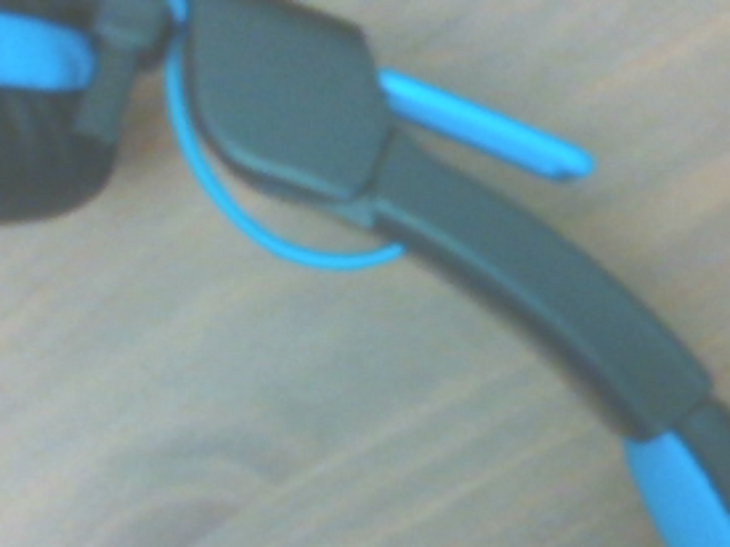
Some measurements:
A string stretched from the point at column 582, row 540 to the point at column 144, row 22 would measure 0.071 metres.
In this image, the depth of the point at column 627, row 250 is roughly 0.168 metres.
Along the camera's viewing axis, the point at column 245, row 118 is 0.134 metres out.
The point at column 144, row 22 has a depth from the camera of 0.134 metres.
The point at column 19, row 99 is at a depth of 0.129 metres.
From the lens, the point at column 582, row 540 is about 0.166 metres away.
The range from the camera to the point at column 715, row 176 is 0.168 metres.
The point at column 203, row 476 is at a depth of 0.169 metres.
